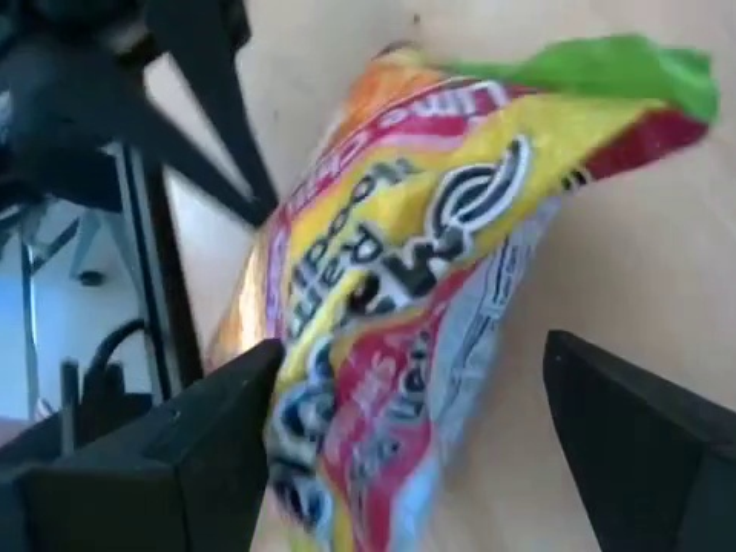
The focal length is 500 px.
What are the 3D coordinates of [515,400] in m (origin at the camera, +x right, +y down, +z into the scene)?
(0.041, 0.034, 0.136)

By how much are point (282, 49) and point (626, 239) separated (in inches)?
6.54

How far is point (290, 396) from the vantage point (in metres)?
0.086

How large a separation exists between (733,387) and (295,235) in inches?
4.08

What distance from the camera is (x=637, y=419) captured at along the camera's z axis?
73 mm

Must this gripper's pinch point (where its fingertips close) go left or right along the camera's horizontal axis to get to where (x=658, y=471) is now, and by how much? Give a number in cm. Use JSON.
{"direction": "right", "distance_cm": 3.1}

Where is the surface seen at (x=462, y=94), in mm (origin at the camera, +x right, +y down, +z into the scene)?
(18, -34, 92)

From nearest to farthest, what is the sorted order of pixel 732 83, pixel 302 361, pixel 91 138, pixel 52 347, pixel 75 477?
pixel 75 477 → pixel 302 361 → pixel 732 83 → pixel 91 138 → pixel 52 347

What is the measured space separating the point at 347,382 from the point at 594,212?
9.0 cm

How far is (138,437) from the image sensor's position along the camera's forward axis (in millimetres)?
62

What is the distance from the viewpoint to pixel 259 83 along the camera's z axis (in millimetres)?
224

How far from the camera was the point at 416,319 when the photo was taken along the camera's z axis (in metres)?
0.083

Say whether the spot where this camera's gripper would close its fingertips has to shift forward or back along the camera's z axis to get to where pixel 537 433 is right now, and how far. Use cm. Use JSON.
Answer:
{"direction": "forward", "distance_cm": 2.2}

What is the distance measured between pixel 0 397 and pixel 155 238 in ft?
6.681

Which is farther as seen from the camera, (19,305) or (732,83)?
(19,305)

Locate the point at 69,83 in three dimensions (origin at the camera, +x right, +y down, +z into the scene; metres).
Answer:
(-0.081, -0.052, 0.133)

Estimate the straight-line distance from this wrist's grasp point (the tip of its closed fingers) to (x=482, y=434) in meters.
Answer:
0.046

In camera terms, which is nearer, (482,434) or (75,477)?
(75,477)

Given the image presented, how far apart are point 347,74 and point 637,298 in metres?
0.134

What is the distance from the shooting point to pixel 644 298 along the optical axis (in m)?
0.125

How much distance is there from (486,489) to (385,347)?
76mm

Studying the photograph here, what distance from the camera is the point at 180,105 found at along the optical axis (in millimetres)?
260

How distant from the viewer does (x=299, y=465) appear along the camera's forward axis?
8.5cm

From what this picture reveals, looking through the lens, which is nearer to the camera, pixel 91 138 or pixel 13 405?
pixel 91 138

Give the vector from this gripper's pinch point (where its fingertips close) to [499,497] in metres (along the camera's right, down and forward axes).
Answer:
(0.026, 0.041, 0.024)

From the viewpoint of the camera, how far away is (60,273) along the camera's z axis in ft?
5.732

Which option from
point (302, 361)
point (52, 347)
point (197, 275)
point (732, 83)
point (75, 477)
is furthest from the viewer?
point (52, 347)
